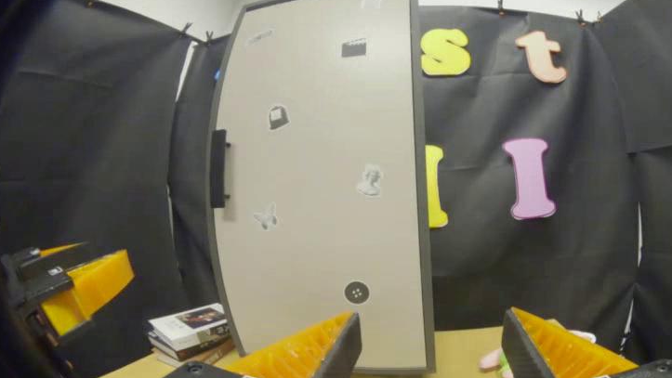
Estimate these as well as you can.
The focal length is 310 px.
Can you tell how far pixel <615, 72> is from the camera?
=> 65.3 centimetres
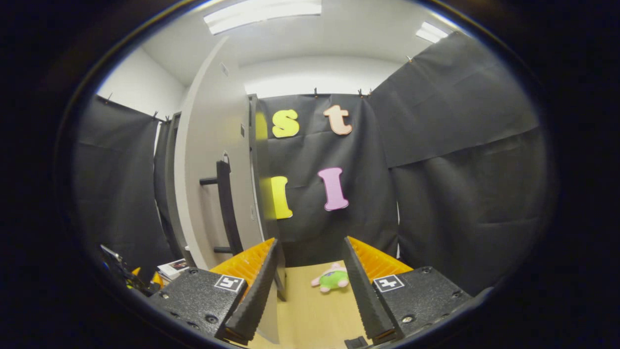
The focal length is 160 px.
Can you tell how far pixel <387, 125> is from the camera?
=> 95.5 centimetres
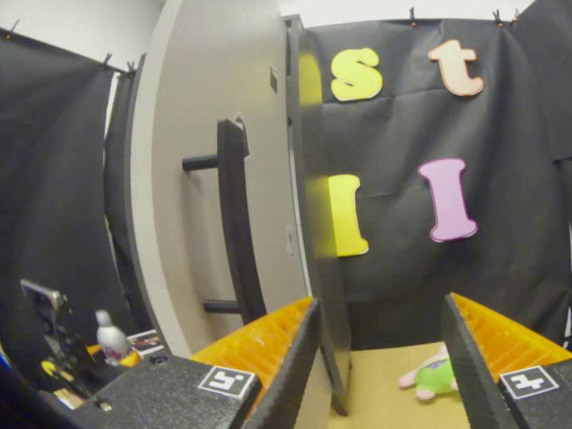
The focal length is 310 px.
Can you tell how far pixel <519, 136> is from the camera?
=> 73.8 centimetres
